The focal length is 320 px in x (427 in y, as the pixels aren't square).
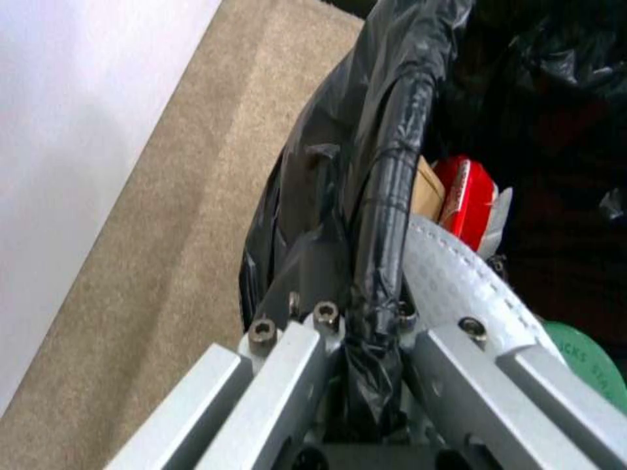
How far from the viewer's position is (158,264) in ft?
1.48

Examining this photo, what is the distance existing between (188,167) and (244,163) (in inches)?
3.63

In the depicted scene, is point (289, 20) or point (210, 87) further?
point (289, 20)

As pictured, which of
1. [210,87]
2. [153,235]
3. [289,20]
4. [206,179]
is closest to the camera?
[153,235]

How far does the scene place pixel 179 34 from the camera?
54.2cm

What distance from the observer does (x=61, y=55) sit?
1.015 feet

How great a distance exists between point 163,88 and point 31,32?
0.850ft

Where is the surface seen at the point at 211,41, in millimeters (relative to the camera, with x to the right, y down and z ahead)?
(-210, -298, 655)

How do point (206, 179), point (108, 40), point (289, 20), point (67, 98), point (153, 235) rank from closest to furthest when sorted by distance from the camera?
point (67, 98), point (108, 40), point (153, 235), point (206, 179), point (289, 20)

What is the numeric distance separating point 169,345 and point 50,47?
0.900ft

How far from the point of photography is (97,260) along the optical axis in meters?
0.43

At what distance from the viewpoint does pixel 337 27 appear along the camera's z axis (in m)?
0.79

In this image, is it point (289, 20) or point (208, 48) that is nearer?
point (208, 48)

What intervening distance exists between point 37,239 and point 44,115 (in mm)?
97

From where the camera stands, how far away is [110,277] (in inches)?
16.92

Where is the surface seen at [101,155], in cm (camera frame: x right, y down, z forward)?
(-26.9, -7.5, 40.2)

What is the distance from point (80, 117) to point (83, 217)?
0.09 meters

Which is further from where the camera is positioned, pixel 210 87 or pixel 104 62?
pixel 210 87

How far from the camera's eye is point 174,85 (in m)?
0.56

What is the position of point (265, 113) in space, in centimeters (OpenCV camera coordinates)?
(-9.2, -17.5, 61.4)

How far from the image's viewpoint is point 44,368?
0.37 meters

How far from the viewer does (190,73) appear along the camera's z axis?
0.61 m

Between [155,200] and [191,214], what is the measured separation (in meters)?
0.06
